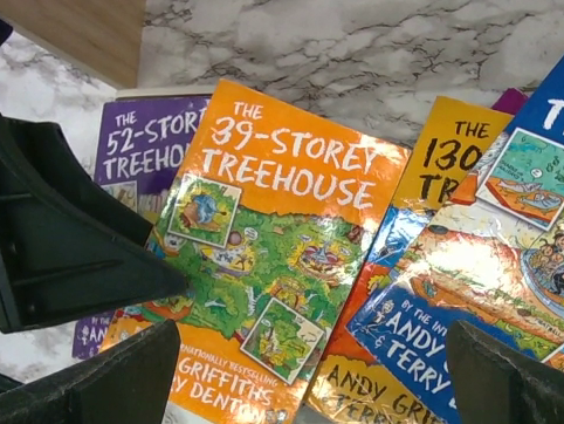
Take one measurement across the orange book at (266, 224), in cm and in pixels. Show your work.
Real size ≈ 19.3 cm
Opposite edges: (186, 407), (315, 116)
Size in the image = √((315 − 186)² + (407 − 116)²) = 318 px
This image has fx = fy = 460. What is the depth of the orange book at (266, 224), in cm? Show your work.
Depth = focal length × real size ÷ size in the image = 460 × 19.3 ÷ 318 = 27.9 cm
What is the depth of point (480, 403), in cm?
11.5
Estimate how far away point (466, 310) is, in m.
0.221
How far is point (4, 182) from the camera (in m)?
0.206
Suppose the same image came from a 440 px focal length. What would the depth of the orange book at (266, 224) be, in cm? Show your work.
Depth = focal length × real size ÷ size in the image = 440 × 19.3 ÷ 318 = 26.7 cm
